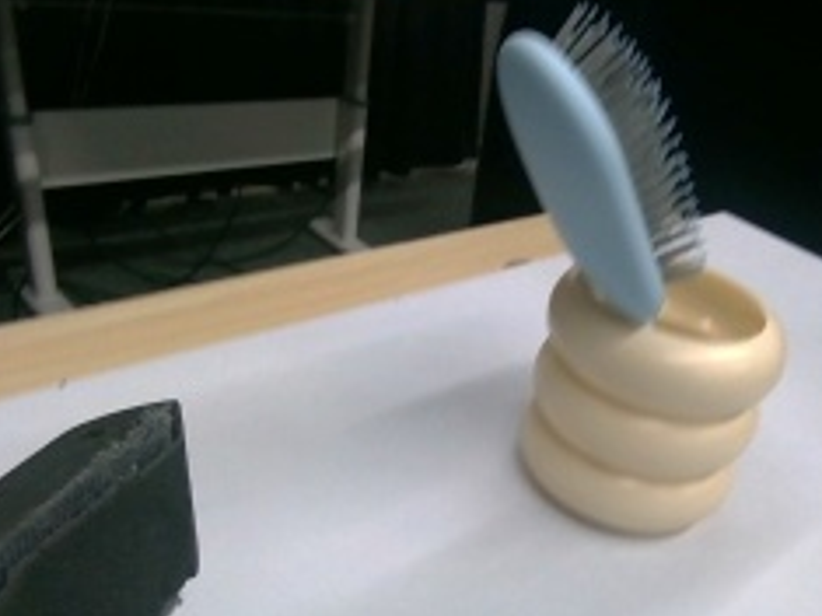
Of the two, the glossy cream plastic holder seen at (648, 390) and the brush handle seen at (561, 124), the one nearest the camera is the brush handle.
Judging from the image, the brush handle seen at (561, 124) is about 11cm long.
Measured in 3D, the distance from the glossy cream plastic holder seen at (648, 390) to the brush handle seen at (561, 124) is 11cm.
